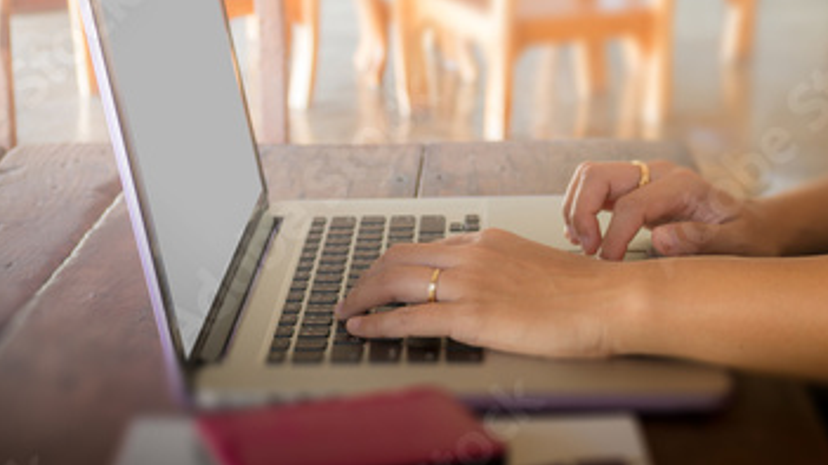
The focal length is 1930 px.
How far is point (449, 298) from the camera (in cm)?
100.2
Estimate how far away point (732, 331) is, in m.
0.982
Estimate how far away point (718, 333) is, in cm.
97.7
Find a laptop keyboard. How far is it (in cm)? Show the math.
Position in the image: (338, 277)
Endpoints: (267, 362), (477, 215)
Size in the image = √((477 - 267)² + (362 - 215)²) = 256 px
Actual size ≈ 13.9 cm
Distance = focal length · actual size / size in the image = 1930 · 13.9 / 256 = 104.8 cm
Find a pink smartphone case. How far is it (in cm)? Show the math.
Position in the image: (343, 449)
Endpoints: (208, 461), (496, 437)
Size in the image = √((496 - 208)² + (461 - 437)²) = 289 px
Actual size ≈ 11.1 cm
Distance = focal length · actual size / size in the image = 1930 · 11.1 / 289 = 74.1 cm
